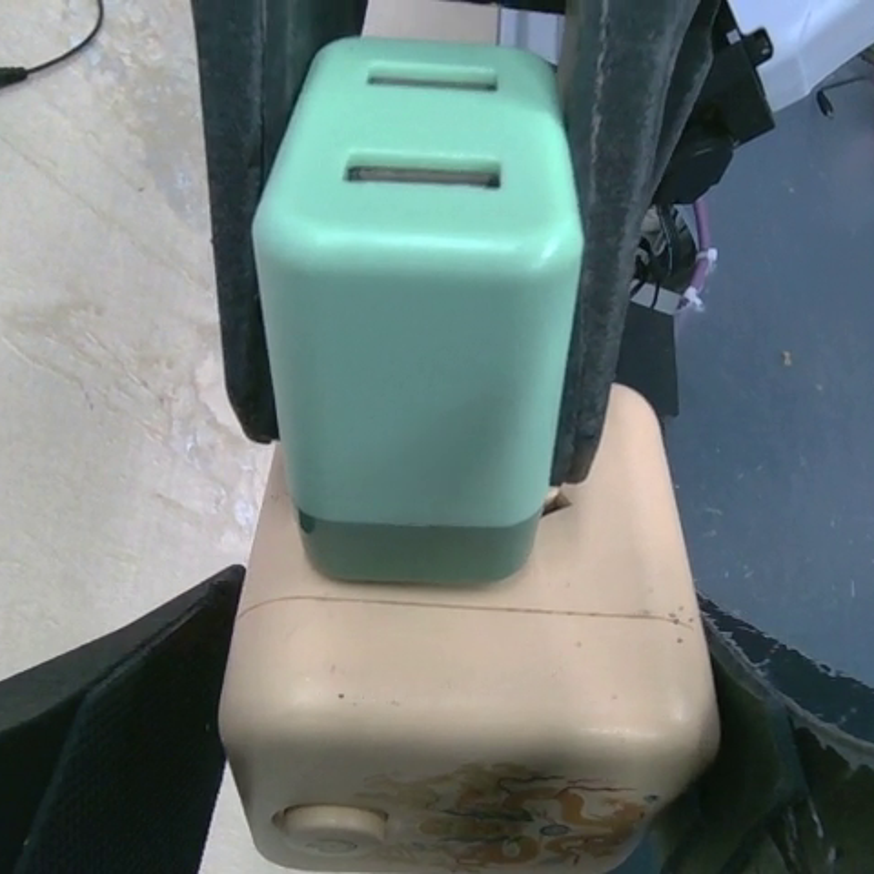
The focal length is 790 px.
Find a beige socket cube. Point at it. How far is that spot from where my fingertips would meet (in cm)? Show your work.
Where the fingertips would meet: pixel (445, 572), depth: about 14.8 cm
Beige socket cube: pixel (468, 700), depth: about 8.5 cm
Forward = object depth - fingertip depth = 8.5 - 14.8 = -6.3 cm
Right of the fingertips: about 0.6 cm
Down from the fingertips: about 0.4 cm
Straight-line distance = sqrt(forward^2 + right^2 + down^2) = sqrt((-6.3)^2 + 0.6^2 + 0.4^2) = 6.3 cm
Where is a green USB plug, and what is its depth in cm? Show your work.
Pixel: (423, 310)
Edge pixels: (262, 303), (571, 319)
Size in pixels = sqrt((571 - 262)^2 + (319 - 303)^2) = 309 px
Real size: about 2.5 cm
Distance = focal length * real size / size in pixels = 790 * 2.5 / 309 = 6.4 cm
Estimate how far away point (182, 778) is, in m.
0.11
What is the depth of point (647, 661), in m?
0.09
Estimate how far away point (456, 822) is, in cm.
9.7
